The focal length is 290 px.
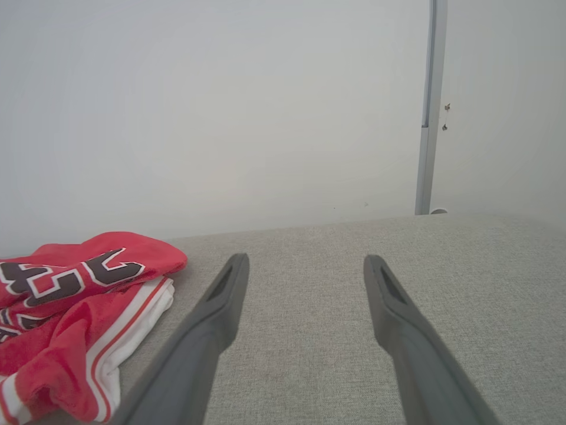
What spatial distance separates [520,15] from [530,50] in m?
0.068

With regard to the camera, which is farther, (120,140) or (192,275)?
(120,140)

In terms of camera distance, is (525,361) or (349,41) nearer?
(525,361)

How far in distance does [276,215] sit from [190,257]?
0.250m

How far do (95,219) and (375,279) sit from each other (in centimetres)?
65.9

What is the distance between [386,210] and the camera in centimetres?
59.4

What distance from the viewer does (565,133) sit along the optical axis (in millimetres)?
575

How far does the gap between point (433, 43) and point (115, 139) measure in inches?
23.24

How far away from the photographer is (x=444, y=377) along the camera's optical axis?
6.0 centimetres

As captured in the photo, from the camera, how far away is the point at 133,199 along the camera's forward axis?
592mm

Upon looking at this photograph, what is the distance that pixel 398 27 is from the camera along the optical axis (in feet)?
1.527

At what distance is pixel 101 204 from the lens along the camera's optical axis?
23.48 inches

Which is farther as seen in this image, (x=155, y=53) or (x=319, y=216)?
(x=319, y=216)

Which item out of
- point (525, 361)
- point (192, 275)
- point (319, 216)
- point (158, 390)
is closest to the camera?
point (158, 390)

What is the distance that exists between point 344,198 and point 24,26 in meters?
0.608

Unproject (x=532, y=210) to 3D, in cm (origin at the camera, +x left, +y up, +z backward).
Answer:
(-59.3, 0.5, -65.0)

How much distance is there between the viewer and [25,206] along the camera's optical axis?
0.597 metres

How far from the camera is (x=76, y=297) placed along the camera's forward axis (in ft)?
0.783

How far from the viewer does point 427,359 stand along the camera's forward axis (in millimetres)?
65

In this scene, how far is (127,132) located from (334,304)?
0.478 meters

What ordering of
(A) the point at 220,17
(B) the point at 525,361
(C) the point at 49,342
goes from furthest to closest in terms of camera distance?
(A) the point at 220,17, (C) the point at 49,342, (B) the point at 525,361

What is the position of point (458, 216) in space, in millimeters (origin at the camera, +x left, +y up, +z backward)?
(-251, -6, -402)

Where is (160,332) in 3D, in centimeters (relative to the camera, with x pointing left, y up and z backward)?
(10.9, -10.6, -26.7)
